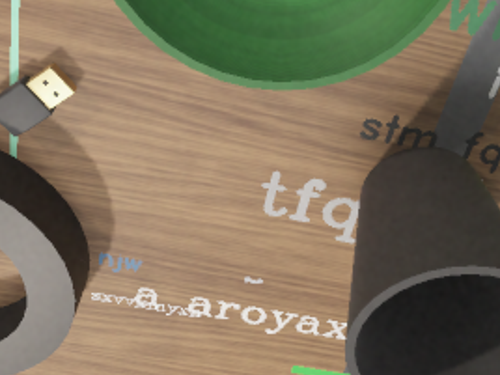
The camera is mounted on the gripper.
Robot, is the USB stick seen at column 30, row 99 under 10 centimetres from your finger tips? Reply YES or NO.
NO
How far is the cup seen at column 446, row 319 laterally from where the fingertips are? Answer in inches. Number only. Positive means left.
-2.4
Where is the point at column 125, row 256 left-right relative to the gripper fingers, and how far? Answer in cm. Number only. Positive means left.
6.6
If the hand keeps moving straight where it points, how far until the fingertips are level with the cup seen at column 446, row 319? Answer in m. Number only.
0.096
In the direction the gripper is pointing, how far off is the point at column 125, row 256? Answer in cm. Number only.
14.0
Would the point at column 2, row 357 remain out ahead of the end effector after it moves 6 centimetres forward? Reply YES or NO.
YES
